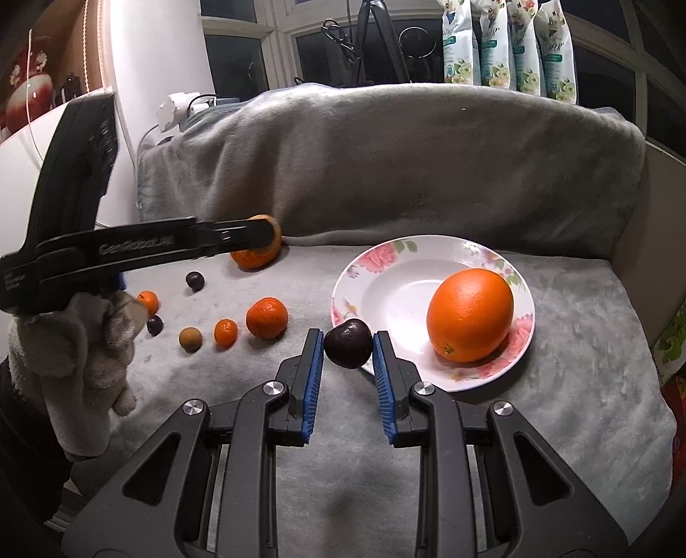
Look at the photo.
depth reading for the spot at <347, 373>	20.0 cm
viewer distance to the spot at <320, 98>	25.0 cm
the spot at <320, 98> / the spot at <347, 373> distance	28.0 cm
